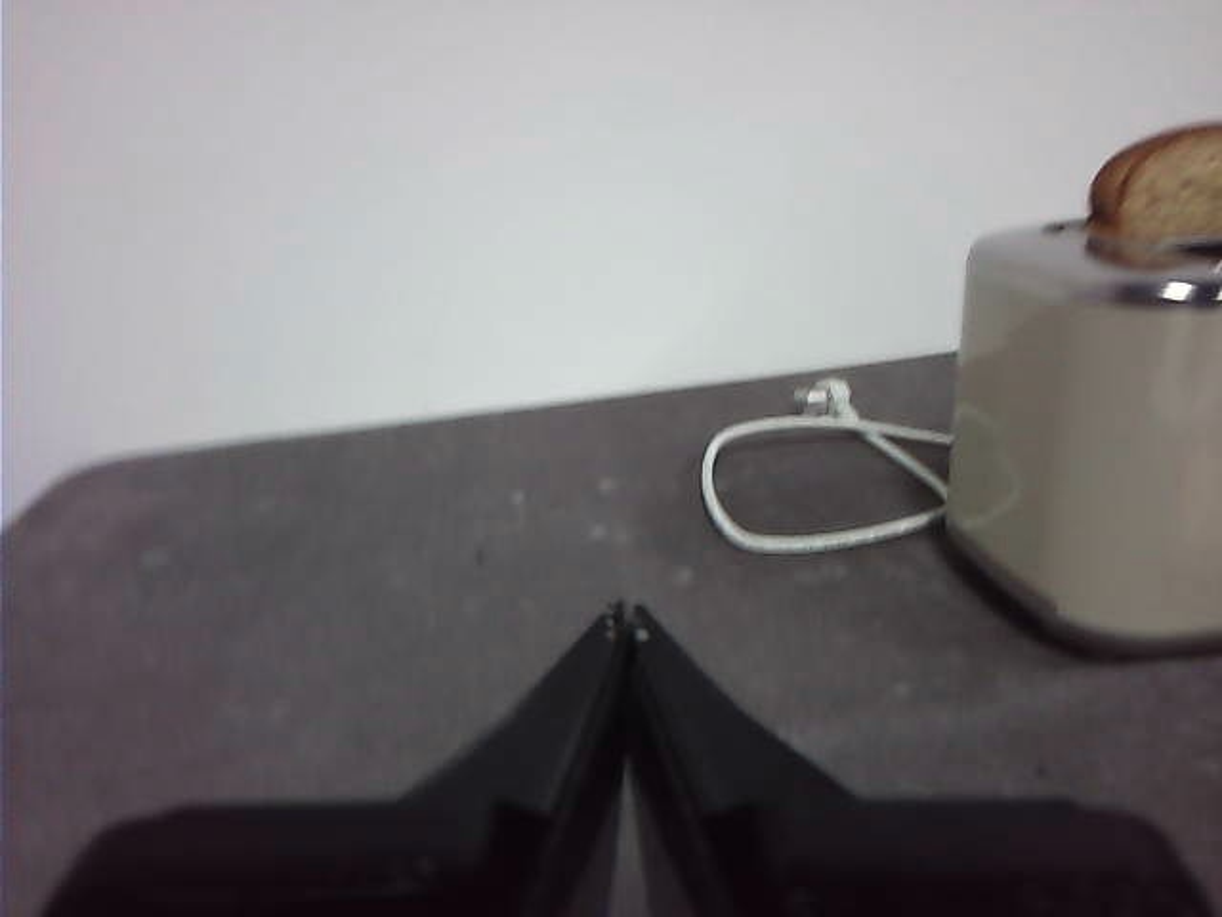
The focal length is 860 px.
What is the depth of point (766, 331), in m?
0.829
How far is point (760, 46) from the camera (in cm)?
72.5
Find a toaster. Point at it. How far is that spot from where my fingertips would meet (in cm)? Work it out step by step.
Where the fingertips would meet: pixel (624, 634), depth ≈ 13.3 cm
Toaster: pixel (1089, 459), depth ≈ 36.8 cm
Ahead = object depth − fingertip depth = 36.8 − 13.3 = 23.5 cm
Right of the fingertips ≈ 19.6 cm
Down from the fingertips ≈ -2.7 cm
Total distance = √(ahead² + right² + down²) = √(23.5² + 19.6² + (-2.7)²) = 30.7 cm
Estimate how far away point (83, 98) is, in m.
0.645
